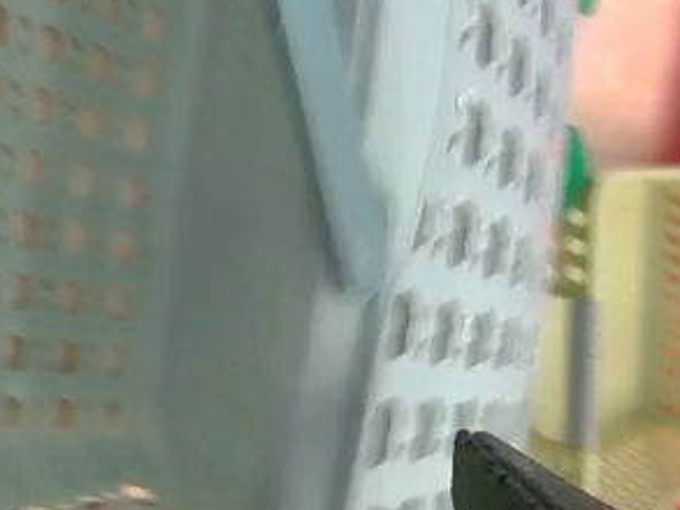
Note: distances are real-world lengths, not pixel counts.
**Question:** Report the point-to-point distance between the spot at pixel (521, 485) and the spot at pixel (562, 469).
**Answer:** 39.5cm

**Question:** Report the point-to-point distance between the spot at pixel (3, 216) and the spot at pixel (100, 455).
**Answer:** 8.8cm

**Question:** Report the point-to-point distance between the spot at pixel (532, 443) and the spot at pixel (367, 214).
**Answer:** 38.7cm

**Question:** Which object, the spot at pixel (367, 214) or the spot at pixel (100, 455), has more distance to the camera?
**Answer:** The spot at pixel (100, 455)

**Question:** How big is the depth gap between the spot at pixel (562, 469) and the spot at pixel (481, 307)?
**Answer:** 27.8cm

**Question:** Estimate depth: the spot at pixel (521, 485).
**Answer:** 12.0cm

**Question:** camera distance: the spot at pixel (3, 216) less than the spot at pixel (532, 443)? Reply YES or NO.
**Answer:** YES

